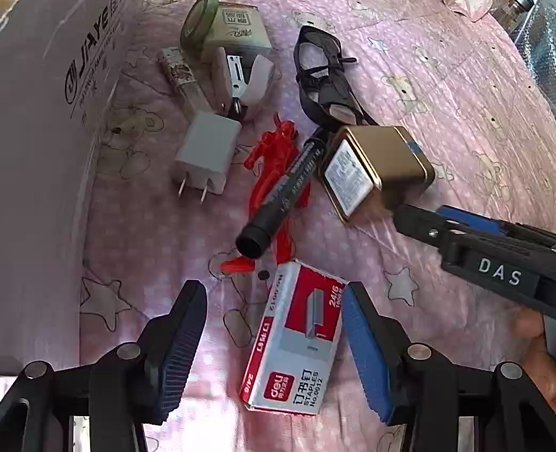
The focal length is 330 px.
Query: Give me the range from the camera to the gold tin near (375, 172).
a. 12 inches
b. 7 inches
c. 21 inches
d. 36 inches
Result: b. 7 inches
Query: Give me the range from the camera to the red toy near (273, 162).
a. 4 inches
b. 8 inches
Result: b. 8 inches
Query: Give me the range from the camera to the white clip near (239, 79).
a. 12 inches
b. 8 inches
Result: b. 8 inches
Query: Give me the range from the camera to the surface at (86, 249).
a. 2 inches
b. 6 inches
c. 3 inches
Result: b. 6 inches
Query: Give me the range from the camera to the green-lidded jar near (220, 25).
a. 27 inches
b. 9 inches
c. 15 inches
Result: b. 9 inches
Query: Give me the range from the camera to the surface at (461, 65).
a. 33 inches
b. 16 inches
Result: b. 16 inches
